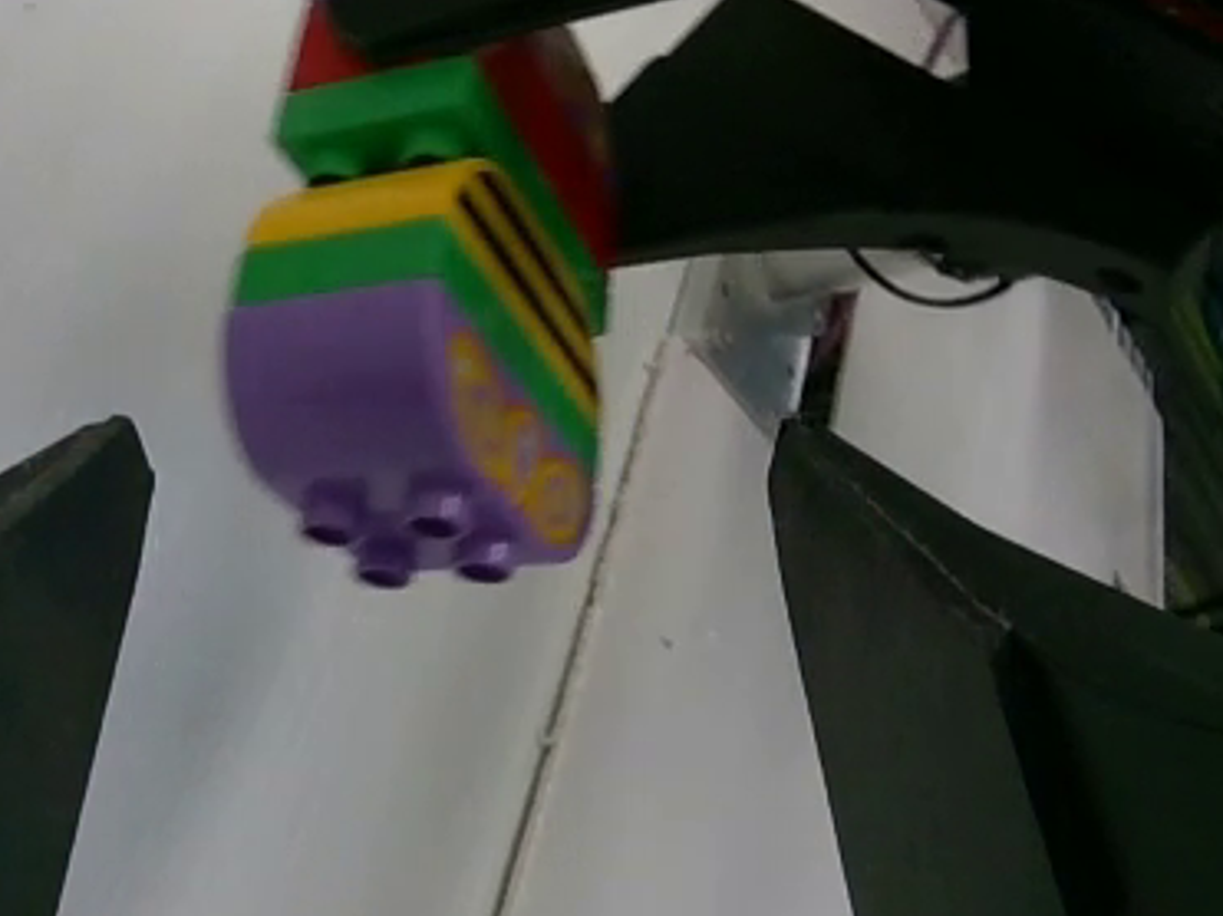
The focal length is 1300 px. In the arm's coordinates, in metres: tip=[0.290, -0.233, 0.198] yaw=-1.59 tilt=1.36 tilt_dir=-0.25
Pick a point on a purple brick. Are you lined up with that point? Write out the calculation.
Purple brick: pixel (384, 433)
Spot straight below the gripper: (310, 494)
Gap right in the picture ≈ 0.003 m
Gap up in the picture ≈ 0.007 m
Picture right, in the arm's axes = (cos(yaw), sin(yaw)) = (cos(-1.59), sin(-1.59)) = (-0.019, -1.000)
Picture up, in the arm's axes = (-sin(yaw), cos(yaw)) = (1.000, -0.019)
Move = gap right · picture right + gap up · picture up = 0.003 · (-0.019, -1.000) + 0.007 · (1.000, -0.019) = (0.007, -0.003) m
Target = tip + move = (0.290, -0.233) + (0.007, -0.003) = (0.297, -0.236) m
Distance to move = √(0.007² + (-0.003)²) = 0.008 m
Lined up (within 0.02 m)? 0.008 < 0.02, so yes
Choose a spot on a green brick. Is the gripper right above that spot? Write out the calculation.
Green brick: pixel (426, 110)
Spot straight below the gripper: (310, 494)
Gap right in the picture ≈ 0.006 m
Gap up in the picture ≈ 0.053 m
Picture right, in the arm's axes = (cos(yaw), sin(yaw)) = (cos(-1.59), sin(-1.59)) = (-0.019, -1.000)
Picture up, in the arm's axes = (-sin(yaw), cos(yaw)) = (1.000, -0.019)
Move = gap right · picture right + gap up · picture up = 0.006 · (-0.019, -1.000) + 0.053 · (1.000, -0.019) = (0.053, -0.007) m
Target = tip + move = (0.290, -0.233) + (0.053, -0.007) = (0.343, -0.240) m
Distance to move = √(0.053² + (-0.007)²) = 0.053 m
Lined up (within 0.02 m)? 0.053 ≥ 0.02, so no
